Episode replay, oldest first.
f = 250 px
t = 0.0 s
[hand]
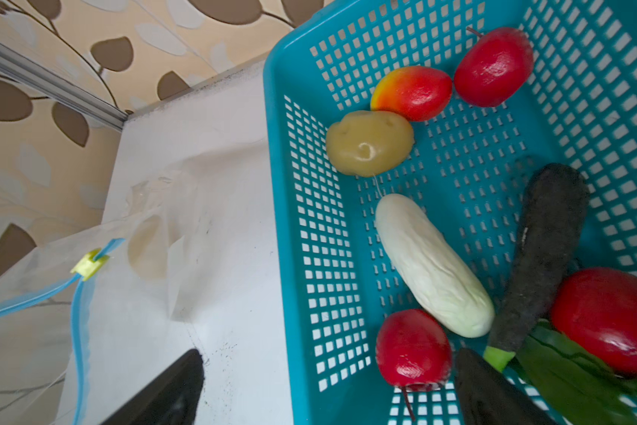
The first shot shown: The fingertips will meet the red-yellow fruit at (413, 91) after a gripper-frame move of 0.086 meters right, 0.081 meters up and 0.215 meters forward.
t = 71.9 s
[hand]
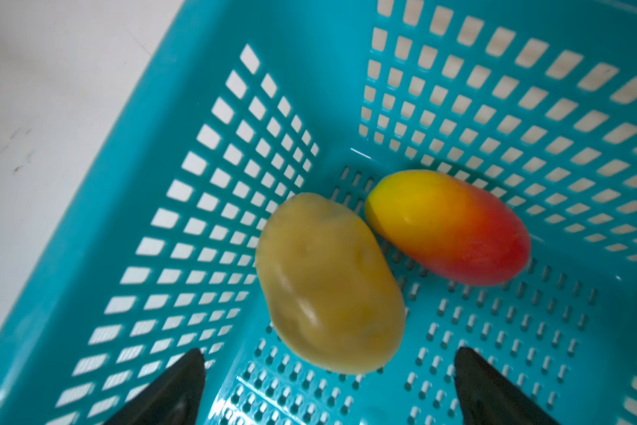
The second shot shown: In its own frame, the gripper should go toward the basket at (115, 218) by 0.064 meters left and 0.053 meters up.
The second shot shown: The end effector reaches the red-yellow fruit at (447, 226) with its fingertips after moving 0.056 meters right, 0.032 meters up and 0.042 meters forward.
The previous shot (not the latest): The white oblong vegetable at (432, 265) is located 0.138 meters from the end effector's fingertips.
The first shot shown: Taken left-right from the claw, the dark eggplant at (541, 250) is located 0.155 meters right.
